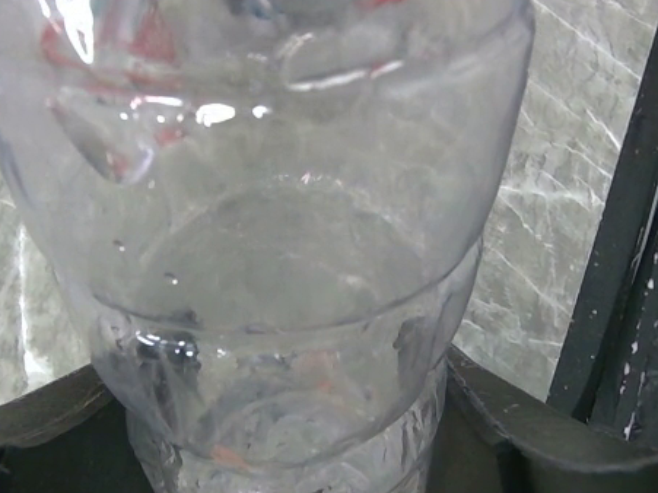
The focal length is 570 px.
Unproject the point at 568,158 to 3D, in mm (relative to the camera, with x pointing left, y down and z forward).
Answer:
(-145, -53, 346)

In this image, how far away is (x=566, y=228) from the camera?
0.332 m

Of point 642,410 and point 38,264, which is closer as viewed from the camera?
point 642,410

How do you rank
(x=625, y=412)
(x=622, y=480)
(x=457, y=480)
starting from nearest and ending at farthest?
(x=622, y=480) < (x=457, y=480) < (x=625, y=412)

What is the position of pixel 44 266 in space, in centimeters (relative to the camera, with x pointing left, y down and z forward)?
(16.4, 1.1, 32.6)

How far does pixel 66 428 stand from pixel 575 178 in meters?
0.329

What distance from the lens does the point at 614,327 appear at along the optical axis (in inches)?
12.53

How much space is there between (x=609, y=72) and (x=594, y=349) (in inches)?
7.04

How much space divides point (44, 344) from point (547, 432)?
300 mm

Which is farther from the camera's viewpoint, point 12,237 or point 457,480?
point 12,237

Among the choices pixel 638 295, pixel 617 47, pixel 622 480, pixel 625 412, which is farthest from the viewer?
pixel 617 47

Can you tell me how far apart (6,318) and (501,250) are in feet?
0.926

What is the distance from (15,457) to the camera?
0.063 metres

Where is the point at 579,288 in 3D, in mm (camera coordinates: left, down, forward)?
(-142, 24, 323)

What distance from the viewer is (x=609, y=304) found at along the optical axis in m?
0.322

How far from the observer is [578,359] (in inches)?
12.29

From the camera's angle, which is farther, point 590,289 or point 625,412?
point 590,289

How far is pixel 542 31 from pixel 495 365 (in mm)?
221

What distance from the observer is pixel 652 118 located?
35.8cm

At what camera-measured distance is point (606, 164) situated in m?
0.345

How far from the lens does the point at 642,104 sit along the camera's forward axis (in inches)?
14.23

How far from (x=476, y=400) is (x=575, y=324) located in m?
0.252

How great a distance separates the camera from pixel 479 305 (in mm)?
318
